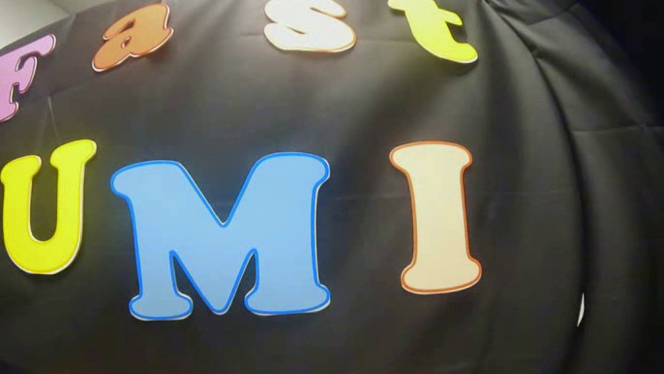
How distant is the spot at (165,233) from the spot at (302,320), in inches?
10 inches

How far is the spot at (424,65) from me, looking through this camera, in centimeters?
57 centimeters

